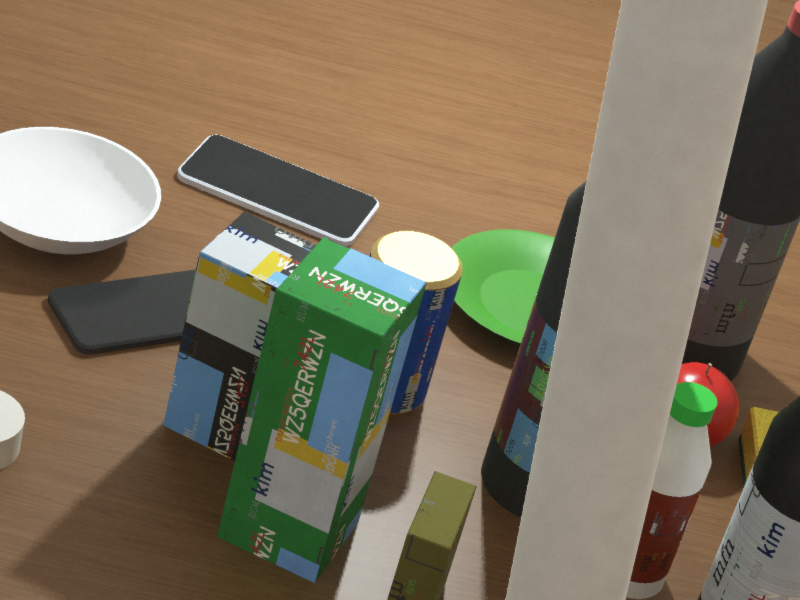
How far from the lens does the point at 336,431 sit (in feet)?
4.718

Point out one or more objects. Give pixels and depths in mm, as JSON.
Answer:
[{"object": "box", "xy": [432, 540], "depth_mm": 1432}, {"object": "bowl", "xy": [72, 190], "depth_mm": 1791}]

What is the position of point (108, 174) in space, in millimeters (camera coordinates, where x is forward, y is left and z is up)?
(1793, 227, 98)

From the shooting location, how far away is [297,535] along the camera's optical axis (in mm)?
1494

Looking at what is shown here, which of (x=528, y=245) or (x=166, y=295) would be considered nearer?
(x=166, y=295)

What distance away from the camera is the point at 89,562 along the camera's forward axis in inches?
58.24

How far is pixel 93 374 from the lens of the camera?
1.629m

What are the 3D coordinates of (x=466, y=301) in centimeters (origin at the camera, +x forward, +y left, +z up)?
(177.3, -5.1, -0.1)

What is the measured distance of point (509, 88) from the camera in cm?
207.3

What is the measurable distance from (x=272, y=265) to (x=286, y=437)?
0.126 meters

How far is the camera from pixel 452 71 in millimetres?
2074

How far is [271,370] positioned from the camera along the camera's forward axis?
1.435 meters

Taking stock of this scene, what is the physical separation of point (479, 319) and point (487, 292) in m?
0.059

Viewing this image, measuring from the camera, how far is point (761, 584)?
4.804ft

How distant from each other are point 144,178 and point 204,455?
0.283 m

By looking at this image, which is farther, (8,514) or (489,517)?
(489,517)

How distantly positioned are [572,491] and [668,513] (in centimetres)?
36.7

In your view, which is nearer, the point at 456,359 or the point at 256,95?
the point at 456,359
